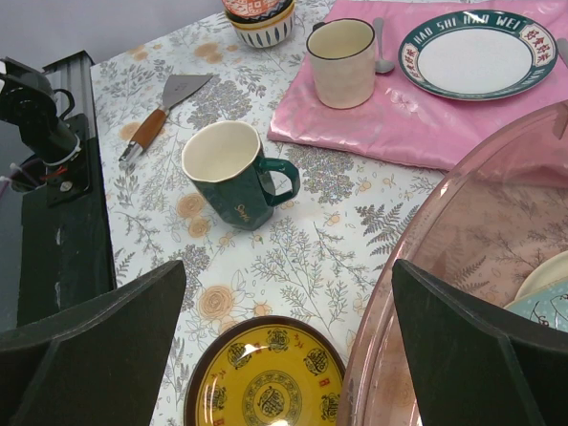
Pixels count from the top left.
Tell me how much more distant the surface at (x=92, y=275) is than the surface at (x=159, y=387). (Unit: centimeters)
34.6 centimeters
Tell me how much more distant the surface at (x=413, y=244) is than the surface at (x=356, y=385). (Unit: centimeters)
3.4 centimeters
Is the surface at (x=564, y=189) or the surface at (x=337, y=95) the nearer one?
The surface at (x=564, y=189)
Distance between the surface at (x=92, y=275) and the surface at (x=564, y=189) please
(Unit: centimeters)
55.2 centimeters
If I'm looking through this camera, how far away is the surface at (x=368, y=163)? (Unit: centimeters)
47.0 centimeters
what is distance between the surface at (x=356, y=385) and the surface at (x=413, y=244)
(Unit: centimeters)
8.8 centimeters
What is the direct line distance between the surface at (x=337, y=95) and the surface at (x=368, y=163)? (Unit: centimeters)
11.1 centimeters
